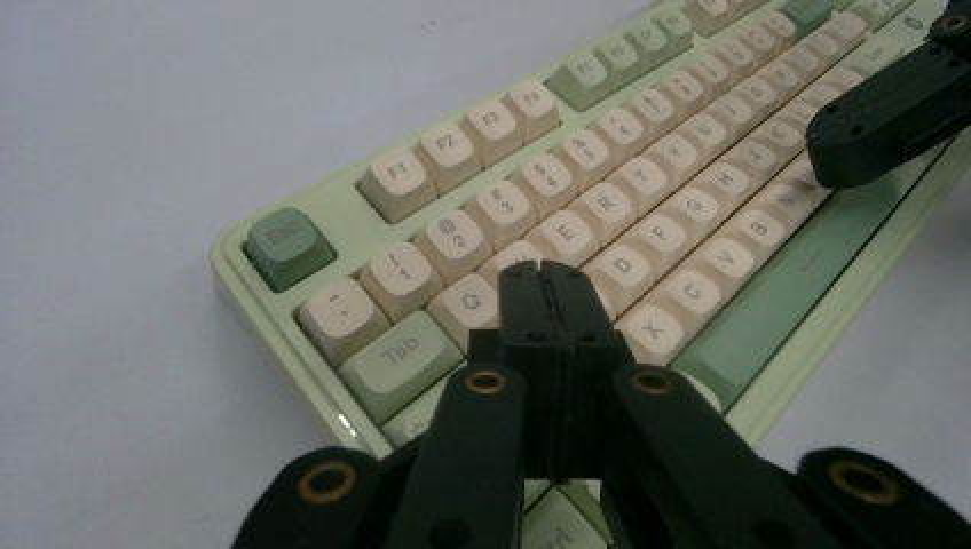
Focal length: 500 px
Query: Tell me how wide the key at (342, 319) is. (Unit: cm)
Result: 1.8 centimetres
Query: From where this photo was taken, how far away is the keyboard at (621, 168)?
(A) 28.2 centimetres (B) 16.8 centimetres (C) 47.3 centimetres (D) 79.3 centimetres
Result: B
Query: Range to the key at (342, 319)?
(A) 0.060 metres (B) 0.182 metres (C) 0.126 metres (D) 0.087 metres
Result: C
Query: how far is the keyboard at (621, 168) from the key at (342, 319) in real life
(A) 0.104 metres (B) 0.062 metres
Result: A
